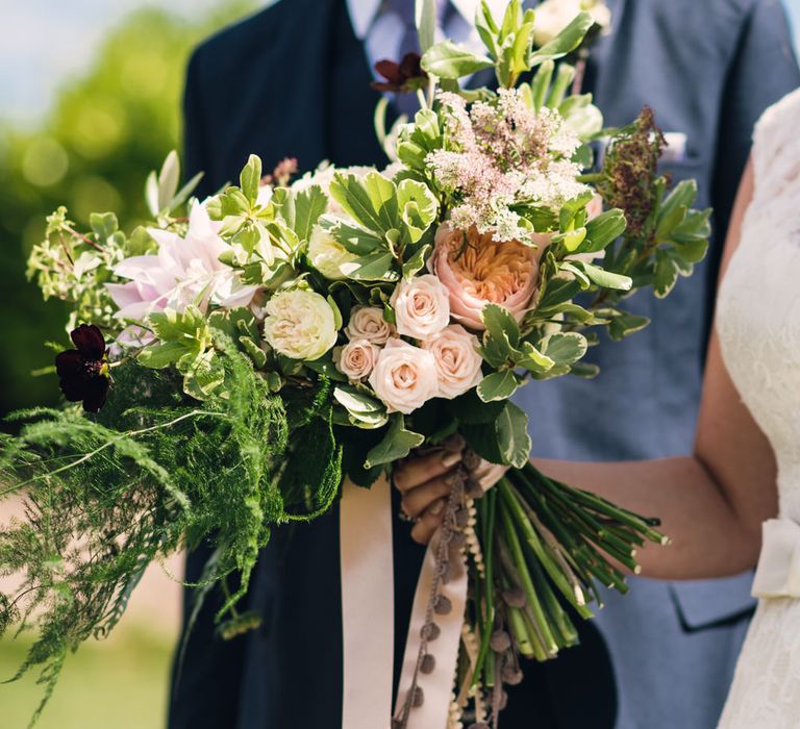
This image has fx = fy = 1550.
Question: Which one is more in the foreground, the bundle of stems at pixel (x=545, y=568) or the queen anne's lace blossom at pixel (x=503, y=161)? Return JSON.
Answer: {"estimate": "queen anne's lace blossom"}

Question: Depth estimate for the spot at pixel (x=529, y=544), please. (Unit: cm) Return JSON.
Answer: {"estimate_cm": 115.9}

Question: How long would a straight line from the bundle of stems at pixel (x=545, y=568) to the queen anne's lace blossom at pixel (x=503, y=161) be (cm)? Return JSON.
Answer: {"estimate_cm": 33.2}

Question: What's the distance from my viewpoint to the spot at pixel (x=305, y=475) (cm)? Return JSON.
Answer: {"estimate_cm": 103.9}

